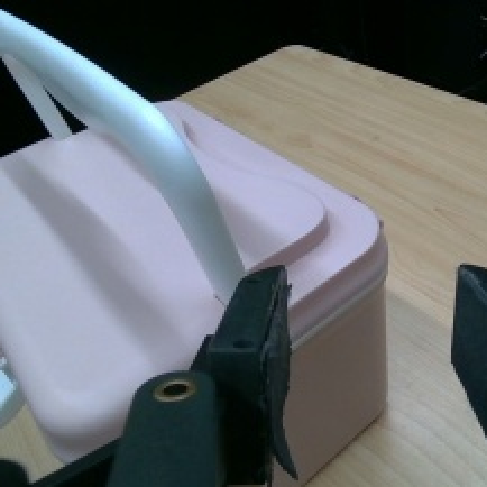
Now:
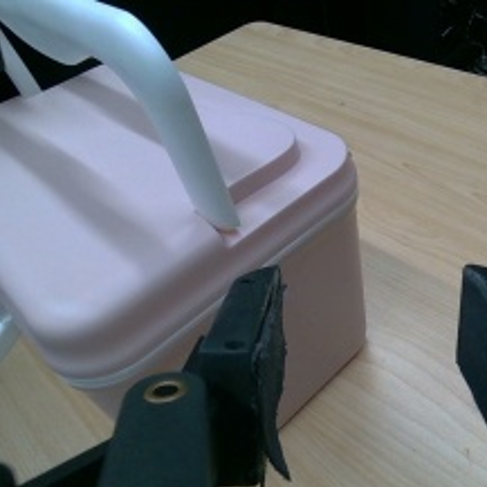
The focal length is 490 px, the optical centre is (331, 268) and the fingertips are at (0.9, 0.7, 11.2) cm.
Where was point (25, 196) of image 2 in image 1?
[44, 257]
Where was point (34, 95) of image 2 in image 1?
[65, 138]
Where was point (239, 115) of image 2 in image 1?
[267, 179]
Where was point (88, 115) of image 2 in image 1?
[117, 168]
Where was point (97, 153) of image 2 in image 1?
[121, 214]
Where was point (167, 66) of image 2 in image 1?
[186, 159]
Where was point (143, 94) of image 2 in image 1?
[164, 186]
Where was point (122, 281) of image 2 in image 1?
[132, 371]
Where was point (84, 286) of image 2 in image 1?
[93, 374]
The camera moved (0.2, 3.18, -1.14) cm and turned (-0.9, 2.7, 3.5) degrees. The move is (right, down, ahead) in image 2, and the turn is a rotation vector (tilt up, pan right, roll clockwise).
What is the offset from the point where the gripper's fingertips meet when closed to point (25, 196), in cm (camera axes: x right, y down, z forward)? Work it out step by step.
Same point in image 1: (44, 257)
Lens distortion: small
Without the rotation = (44, 257) rotated by (0.9, -2.7, -3.5) degrees = (12, 268)
Parallax in y = 268 - 196 = 72 px
Pixels from centre = 268 - 268 = 0 px
Depth = (focal length * move down - pixels from centre * move ahead) / parallax = (490 * 3.18 - 0 * (-1.14)) / 72 = (1558.2 - 0) / 72 = 1558.2 / 72 = 21.6 cm
Right of the camera = (x - centre x) * depth / focal length = (25 - 331) * 21.6 / 490 = -13.5 cm
Down from the camera = (y - centre y) * depth / focal length = (196 - 268) * 21.6 / 490 = -3.2 cm
From the fingertips = (right, down, depth) - fingertips = (-13.5, -3.2, 21.6) - (0.9, 0.7, 11.2) = (-14.4, -3.9, 10.4) cm
Between the fingers? no
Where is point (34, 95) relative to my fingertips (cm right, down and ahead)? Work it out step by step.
Same point in image 1: (65, 138)
Lens distortion: small
Without the rotation = (65, 138) rotated by (0.9, -2.7, -3.5) degrees = (25, 144)
Parallax in y = 144 - 95 = 49 px
Pixels from centre = 144 - 268 = -124 px
Depth = (focal length * move down - pixels from centre * move ahead) / parallax = (490 * 3.18 - (-124) * (-1.14)) / 49 = (1558.2 - 141.36) / 49 = 1416.84 / 49 = 28.9 cm
Right of the camera: about -17.7 cm
Down from the camera: about -10.4 cm
From the fingertips = (right, down, depth) - fingertips = (-17.7, -10.4, 28.9) - (0.9, 0.7, 11.2) = (-18.6, -11.1, 17.7) cm
Between the fingers? no
